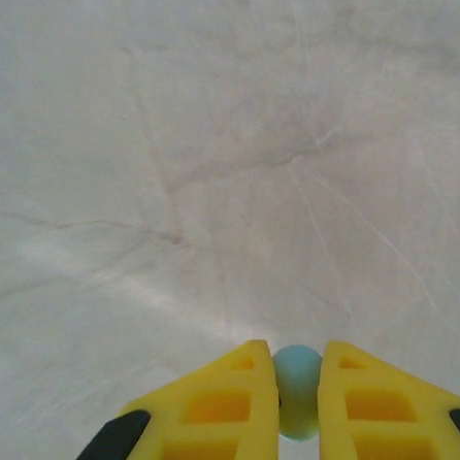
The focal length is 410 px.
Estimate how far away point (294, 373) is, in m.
0.086
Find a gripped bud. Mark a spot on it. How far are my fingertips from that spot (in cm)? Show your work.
Where the fingertips would meet: at (297, 366), depth: about 9.3 cm
Gripped bud: at (298, 378), depth: about 8.6 cm
Forward = object depth - fingertip depth = 8.6 - 9.3 = -0.7 cm
Right of the fingertips: about 0.0 cm
Down from the fingertips: about 0.0 cm
Distance = sqrt(forward^2 + right^2 + down^2) = sqrt((-0.7)^2 + 0.0^2 + 0.0^2) = 0.7 cm
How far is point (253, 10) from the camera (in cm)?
11.3
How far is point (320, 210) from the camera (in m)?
0.127
